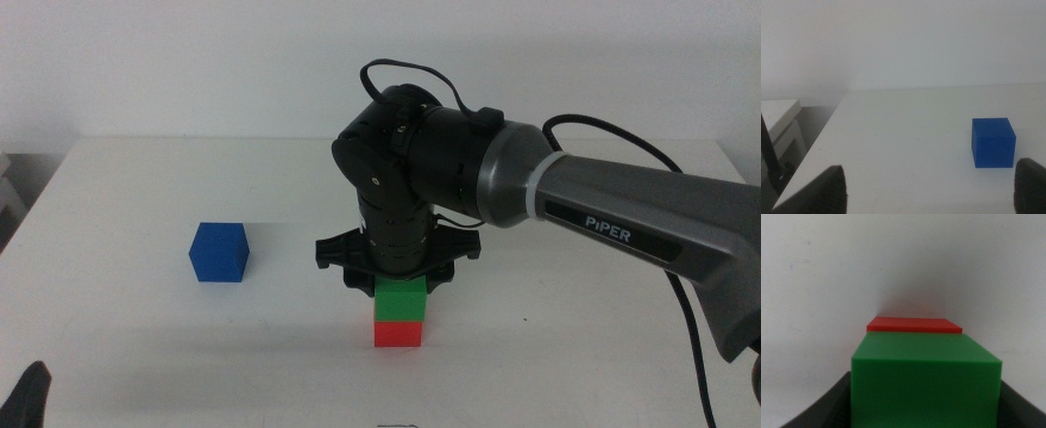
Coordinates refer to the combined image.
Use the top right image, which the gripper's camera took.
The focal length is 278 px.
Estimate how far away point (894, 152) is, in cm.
43.5
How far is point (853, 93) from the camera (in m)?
0.67
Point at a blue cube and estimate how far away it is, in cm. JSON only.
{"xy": [993, 143], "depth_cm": 36.6}
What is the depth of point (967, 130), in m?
0.48
